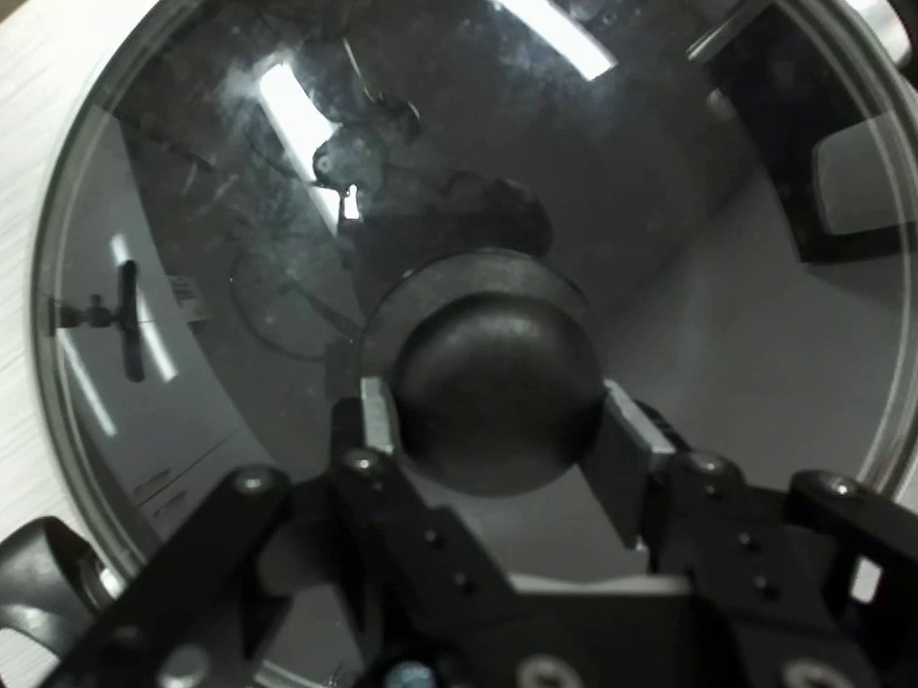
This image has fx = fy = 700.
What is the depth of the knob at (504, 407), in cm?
16.6
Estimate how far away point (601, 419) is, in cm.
15.6
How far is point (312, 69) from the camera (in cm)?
20.3
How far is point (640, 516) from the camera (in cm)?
13.7
